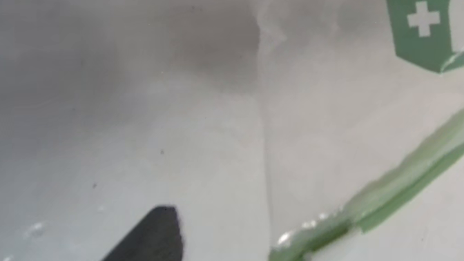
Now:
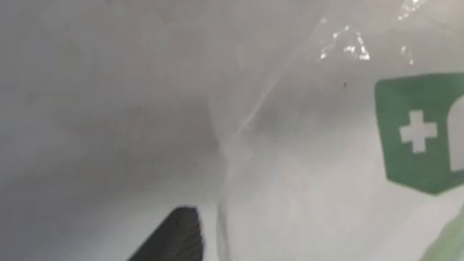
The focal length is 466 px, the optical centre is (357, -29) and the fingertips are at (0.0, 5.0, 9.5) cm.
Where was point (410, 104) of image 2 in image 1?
out of view
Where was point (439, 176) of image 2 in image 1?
[442, 57]
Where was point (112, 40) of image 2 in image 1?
out of view
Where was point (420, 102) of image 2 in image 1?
out of view
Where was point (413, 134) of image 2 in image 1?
[419, 20]
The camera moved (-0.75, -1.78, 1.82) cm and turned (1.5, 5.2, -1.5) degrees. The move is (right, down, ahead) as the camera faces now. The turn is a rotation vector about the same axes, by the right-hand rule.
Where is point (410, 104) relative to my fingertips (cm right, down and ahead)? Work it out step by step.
In image 1: out of view, so can't triangulate
Estimated depth ≈ 10.0 cm
Right of the camera ≈ 1.1 cm
Down from the camera ≈ 2.7 cm
Offset = (right, down, depth) - fingertips = (1.1, 2.7, 10.0) - (0.0, 5.0, 9.5) = (1.1, -2.3, 0.5) cm
Between the fingers? no
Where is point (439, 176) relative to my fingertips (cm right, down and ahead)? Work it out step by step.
In image 1: (442, 57)
Lens distortion: small
Corrected for the turn = (442, 57) rotated by (-1.5, -5.2, 1.5) degrees = (397, 70)
Shift in y = 70 - 176 = -106 px
Pixels from centre = 70 - (-29) = 99 px
Depth = (focal length * move down - pixels from centre * move ahead) / shift = (466 * (-1.78) - 99 * 1.82) / (-106) = (-829.48 - 180.18) / (-106) = -1009.66 / (-106) = 9.5 cm
Right of the camera ≈ 1.7 cm
Down from the camera ≈ 3.9 cm
Offset = (right, down, depth) - fingertips = (1.7, 3.9, 9.5) - (0.0, 5.0, 9.5) = (1.7, -1.1, 0.0) cm
Between the fingers? maybe
